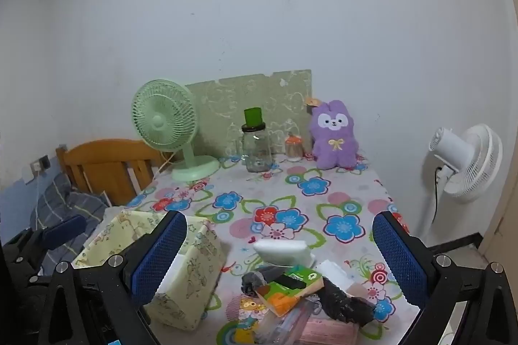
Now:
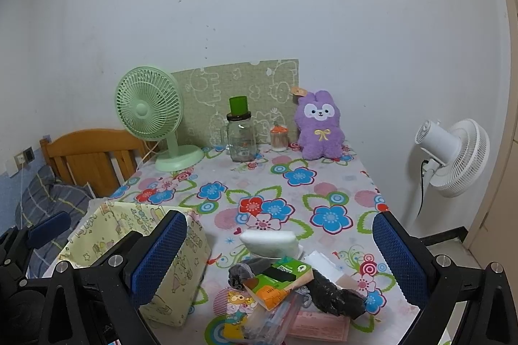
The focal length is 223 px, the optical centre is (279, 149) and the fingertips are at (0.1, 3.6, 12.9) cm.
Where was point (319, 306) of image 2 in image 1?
[329, 313]
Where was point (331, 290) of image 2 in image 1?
[341, 298]
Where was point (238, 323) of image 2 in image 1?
[249, 328]
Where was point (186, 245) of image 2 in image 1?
[201, 253]
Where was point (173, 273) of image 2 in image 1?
[187, 280]
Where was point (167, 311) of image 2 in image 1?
[181, 316]
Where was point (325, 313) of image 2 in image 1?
[334, 320]
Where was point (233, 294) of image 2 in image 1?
[245, 301]
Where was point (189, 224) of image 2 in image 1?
[204, 233]
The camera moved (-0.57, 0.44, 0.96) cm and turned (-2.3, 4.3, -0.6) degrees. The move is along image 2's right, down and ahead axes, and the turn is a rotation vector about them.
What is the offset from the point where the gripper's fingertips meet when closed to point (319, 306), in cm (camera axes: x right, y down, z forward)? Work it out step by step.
Same point in image 1: (329, 313)
Lens distortion: too large to triangulate
Depth by eye ~ 22.4 cm
Right of the camera ~ 4.9 cm
Down from the camera ~ 19.5 cm
From the fingertips = (right, down, depth) - fingertips = (4.9, 19.5, 22.4) - (0.1, 3.6, 12.9) = (4.8, 15.9, 9.5) cm
Would closing now pinch that exact spot? no
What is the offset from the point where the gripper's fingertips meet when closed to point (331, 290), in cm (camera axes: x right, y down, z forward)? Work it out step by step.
Same point in image 1: (341, 298)
Lens distortion: too large to triangulate
Depth by eye ~ 21.9 cm
Right of the camera ~ 6.1 cm
Down from the camera ~ 16.6 cm
From the fingertips = (right, down, depth) - fingertips = (6.1, 16.6, 21.9) - (0.1, 3.6, 12.9) = (6.0, 13.0, 9.0) cm
Would closing now pinch that exact spot? no
